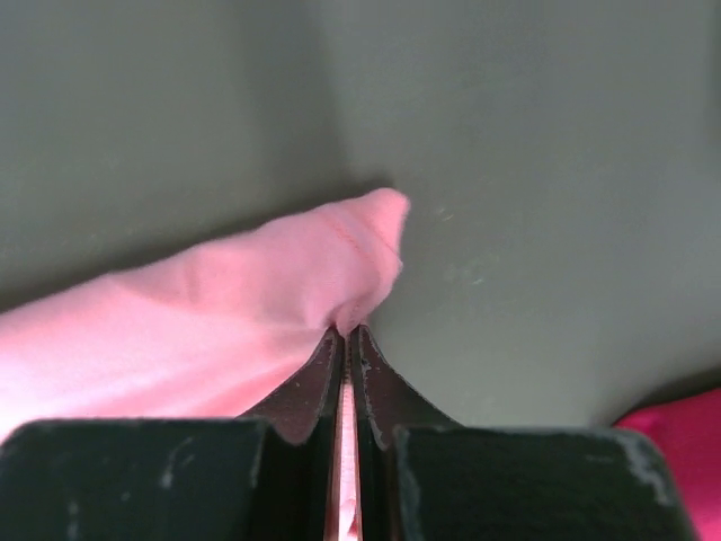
Operator: is the magenta cloth at (x=684, y=427) down or up from the pink cloth at (x=196, y=333) in the photo? one word answer
Robot: down
Operator: Without moving the magenta cloth at (x=684, y=427), would the gripper need to be moved left to get in line with it? Write 1 for yes and 0 for no.
Robot: 0
Operator: The pink cloth at (x=196, y=333) doesn't move. Which way, right or left, does the magenta cloth at (x=684, y=427) need to travel in the image to reach it?
Robot: left
